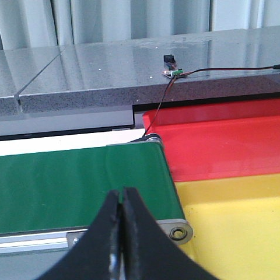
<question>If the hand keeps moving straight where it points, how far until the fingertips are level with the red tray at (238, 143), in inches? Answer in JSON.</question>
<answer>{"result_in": 14.9}</answer>
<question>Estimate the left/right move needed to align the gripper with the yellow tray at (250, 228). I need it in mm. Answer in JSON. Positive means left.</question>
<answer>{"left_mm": -145}</answer>
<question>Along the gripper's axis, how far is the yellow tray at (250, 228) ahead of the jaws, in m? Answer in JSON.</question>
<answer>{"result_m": 0.176}</answer>
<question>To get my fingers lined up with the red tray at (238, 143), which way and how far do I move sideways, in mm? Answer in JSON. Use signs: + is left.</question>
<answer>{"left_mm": -205}</answer>
